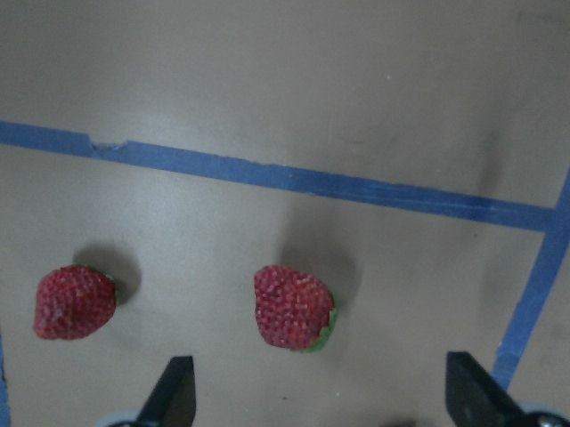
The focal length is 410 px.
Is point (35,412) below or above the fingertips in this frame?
below
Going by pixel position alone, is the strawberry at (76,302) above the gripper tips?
yes
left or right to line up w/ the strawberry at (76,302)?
left
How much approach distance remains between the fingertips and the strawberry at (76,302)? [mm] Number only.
6
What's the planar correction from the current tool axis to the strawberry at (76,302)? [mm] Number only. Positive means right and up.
[-96, 22]
